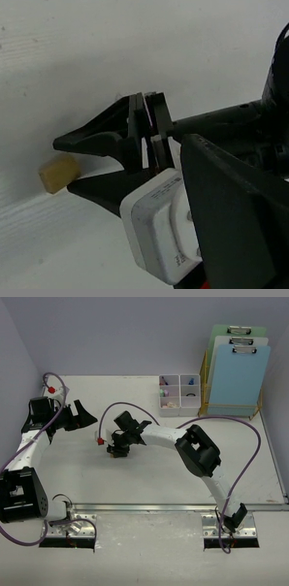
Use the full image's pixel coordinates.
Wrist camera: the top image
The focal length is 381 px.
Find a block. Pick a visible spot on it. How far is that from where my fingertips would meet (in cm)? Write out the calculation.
Where the fingertips would meet: pixel (74, 142), depth ≈ 14.9 cm
Block: pixel (59, 173), depth ≈ 32.7 cm
Ahead = object depth − fingertip depth = 32.7 − 14.9 = 17.8 cm
Right of the fingertips ≈ -2.0 cm
Down from the fingertips ≈ 4.7 cm
Distance = √(ahead² + right² + down²) = √(17.8² + (-2.0)² + 4.7²) = 18.5 cm
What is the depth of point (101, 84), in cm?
37.3
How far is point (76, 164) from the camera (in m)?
0.337
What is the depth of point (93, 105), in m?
0.366
